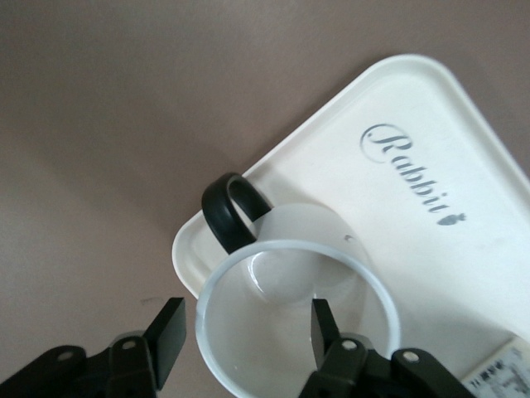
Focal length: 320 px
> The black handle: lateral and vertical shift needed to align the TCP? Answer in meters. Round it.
left by 0.01; up by 0.05
